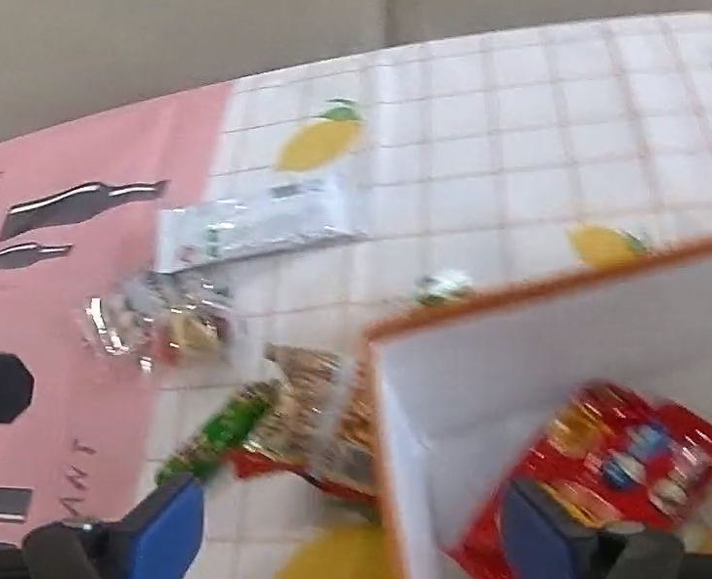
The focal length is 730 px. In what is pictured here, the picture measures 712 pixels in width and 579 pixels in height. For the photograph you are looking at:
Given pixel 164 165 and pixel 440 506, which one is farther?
pixel 164 165

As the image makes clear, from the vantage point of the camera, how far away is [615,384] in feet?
1.064

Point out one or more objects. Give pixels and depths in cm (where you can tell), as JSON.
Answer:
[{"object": "red packet", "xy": [621, 450], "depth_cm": 31.1}, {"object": "clear mixed pack", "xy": [161, 323]}, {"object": "white bar wrapper", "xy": [259, 230], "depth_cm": 47.2}, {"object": "green stick", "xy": [220, 430], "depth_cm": 39.0}]

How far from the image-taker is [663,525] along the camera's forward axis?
290 mm

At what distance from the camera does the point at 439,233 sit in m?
0.452

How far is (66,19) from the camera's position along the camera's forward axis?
2.588 feet

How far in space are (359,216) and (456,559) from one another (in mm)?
238

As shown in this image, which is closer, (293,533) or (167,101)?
(293,533)

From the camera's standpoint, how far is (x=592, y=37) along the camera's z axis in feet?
1.728

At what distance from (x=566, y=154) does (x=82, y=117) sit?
17.93 inches

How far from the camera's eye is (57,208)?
58.0cm

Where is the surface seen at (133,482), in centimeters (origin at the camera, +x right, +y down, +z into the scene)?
(-13.1, 11.3, 40.7)

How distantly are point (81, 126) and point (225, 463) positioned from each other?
401 mm

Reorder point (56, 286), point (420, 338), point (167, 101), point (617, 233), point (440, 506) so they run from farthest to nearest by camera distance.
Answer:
point (167, 101) > point (56, 286) > point (617, 233) > point (440, 506) > point (420, 338)

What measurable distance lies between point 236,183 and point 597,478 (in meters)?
0.341

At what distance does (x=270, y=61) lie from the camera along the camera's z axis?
0.627 meters

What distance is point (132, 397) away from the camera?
443mm

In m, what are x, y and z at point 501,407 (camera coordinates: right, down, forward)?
(0.070, 0.056, 0.345)
